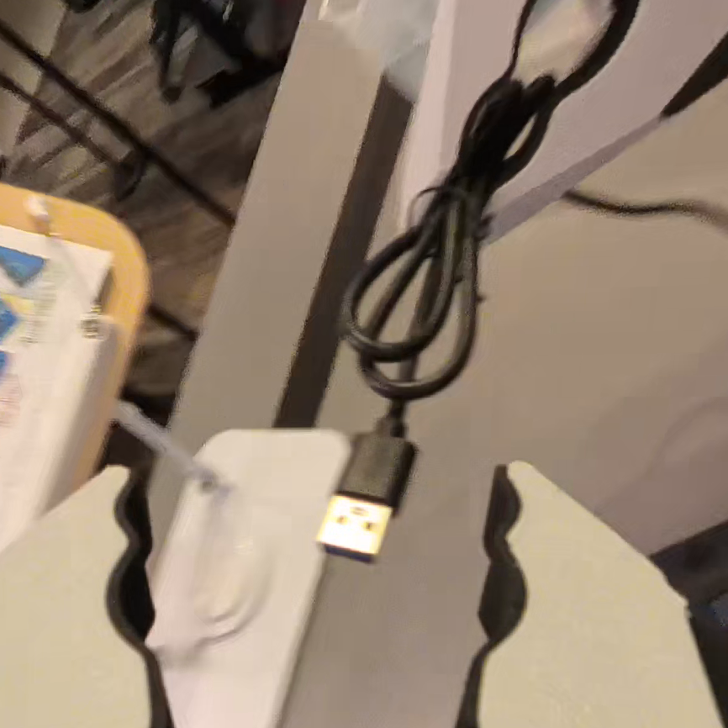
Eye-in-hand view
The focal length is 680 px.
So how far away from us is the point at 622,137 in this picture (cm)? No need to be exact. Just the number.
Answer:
19
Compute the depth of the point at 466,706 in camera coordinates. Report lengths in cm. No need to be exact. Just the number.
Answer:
7
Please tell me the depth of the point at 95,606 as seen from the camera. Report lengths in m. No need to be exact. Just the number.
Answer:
0.08
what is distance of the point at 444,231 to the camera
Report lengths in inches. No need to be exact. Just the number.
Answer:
7
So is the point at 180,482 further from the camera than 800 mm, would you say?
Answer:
no
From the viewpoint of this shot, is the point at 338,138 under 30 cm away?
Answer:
no
